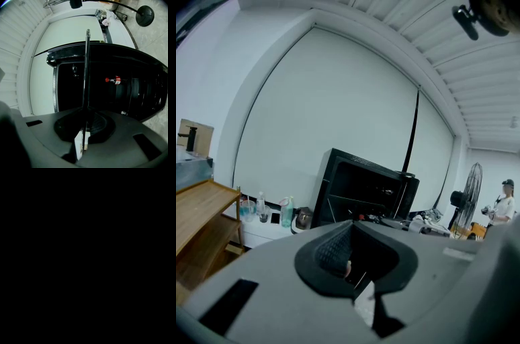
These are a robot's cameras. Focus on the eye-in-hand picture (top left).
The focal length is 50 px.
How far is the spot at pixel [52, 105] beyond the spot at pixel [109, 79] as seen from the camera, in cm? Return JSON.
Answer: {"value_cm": 56.6}
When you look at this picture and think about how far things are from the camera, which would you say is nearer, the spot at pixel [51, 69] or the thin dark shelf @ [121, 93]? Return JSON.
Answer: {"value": "thin dark shelf @ [121, 93]"}
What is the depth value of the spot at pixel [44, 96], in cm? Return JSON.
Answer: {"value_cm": 90.9}
